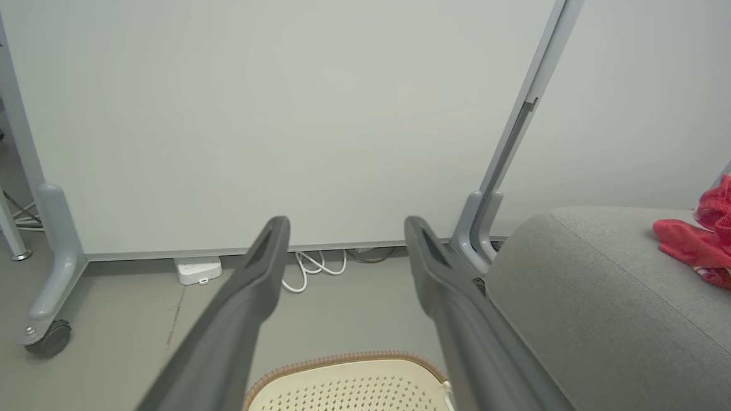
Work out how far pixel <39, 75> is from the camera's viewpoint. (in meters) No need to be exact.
Roughly 0.43 meters
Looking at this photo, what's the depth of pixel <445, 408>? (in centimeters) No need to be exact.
Roughly 43 centimeters
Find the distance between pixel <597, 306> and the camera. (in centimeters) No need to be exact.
Roughly 46 centimeters
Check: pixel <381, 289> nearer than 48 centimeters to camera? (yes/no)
No
